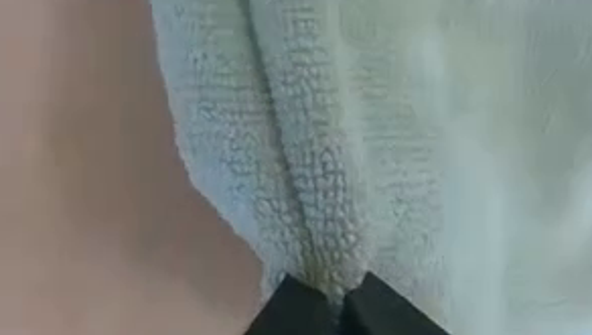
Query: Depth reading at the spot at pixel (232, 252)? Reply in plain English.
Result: It's about 15.7 cm away.
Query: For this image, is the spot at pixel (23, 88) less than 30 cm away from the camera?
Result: yes
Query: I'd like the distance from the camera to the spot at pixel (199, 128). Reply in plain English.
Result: Roughly 10.8 cm from the viewpoint.
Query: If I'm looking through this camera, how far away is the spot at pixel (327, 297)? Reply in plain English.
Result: Depth: 9.3 cm.
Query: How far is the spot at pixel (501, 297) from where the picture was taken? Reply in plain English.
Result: Roughly 18.9 cm.
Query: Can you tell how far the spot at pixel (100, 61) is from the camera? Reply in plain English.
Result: Approximately 13.4 cm.
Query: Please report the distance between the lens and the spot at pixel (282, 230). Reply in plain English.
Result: Estimated at 10.2 cm.
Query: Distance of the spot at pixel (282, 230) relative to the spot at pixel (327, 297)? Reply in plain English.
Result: Looks like 1.4 cm.
